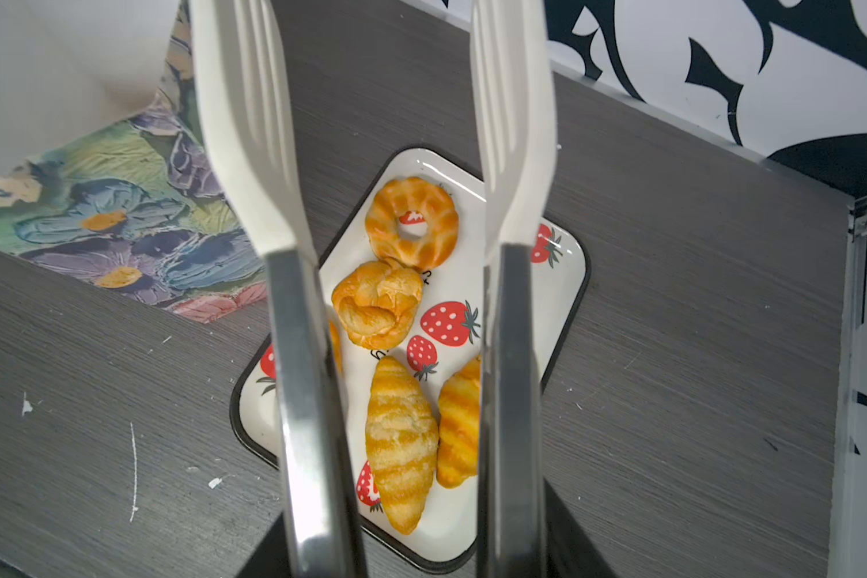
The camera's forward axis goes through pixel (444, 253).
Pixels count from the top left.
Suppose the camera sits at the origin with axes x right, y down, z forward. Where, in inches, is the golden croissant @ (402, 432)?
-1.0, 5.7, 13.5
